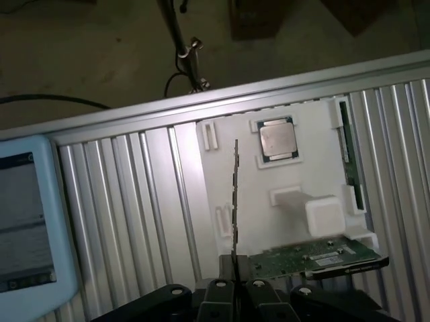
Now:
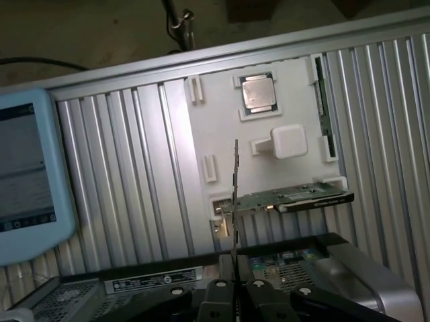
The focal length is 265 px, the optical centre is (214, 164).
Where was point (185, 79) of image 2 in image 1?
[197, 122]
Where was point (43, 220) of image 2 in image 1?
[42, 280]
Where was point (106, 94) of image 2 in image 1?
[111, 138]
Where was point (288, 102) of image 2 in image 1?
[310, 148]
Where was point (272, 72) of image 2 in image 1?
[292, 116]
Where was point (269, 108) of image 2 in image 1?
[290, 155]
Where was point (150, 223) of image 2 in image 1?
[160, 278]
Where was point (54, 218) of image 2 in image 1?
[54, 278]
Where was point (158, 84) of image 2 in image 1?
[167, 127]
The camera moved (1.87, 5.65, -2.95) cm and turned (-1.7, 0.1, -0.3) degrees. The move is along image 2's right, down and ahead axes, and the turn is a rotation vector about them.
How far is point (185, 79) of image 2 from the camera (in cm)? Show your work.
Match in image 1: (197, 122)
Lens distortion: small
With the camera's turn undone = (197, 122) rotated by (1.7, -0.1, 0.3) degrees = (197, 114)
Disparity in y = 114 − 79 = 35 px
Pixels from centre = 114 − 164 = -50 px
Depth = (focal length × move down − pixels from centre × move ahead) ÷ disparity = (265 × 5.65 − (-50) × (-2.95)) ÷ 35 = (1497.25 − 147.5) ÷ 35 = 1349.75 ÷ 35 = 38.6 cm
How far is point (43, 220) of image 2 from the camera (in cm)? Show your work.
Match in image 1: (42, 280)
Lens distortion: small
With the camera's turn undone = (42, 280) rotated by (1.7, -0.1, 0.3) degrees = (43, 270)
Disparity in y = 270 − 220 = 50 px
Pixels from centre = 270 − 164 = 106 px
Depth = (focal length × move down − pixels from centre × move ahead) ÷ disparity = (265 × 5.65 − 106 × (-2.95)) ÷ 50 = (1497.25 − (-312.7)) ÷ 50 = 1809.95 ÷ 50 = 36.2 cm
